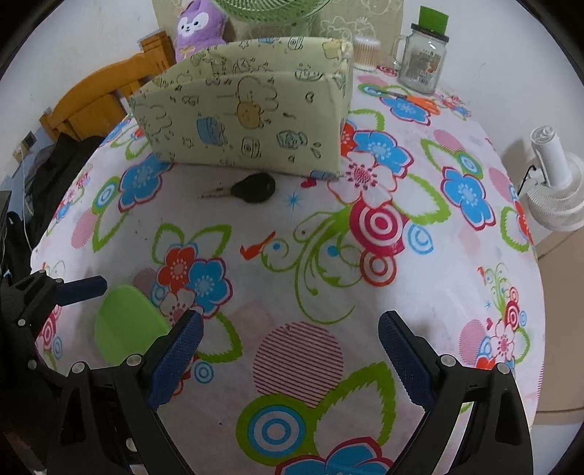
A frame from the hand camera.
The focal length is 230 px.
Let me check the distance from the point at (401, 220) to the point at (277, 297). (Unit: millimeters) 120
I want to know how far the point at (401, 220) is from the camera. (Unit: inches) 6.8
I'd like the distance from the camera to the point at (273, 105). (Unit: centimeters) 12.9
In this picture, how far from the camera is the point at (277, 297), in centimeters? 15.2
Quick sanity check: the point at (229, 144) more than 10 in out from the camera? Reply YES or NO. NO
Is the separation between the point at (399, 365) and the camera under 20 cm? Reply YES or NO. YES
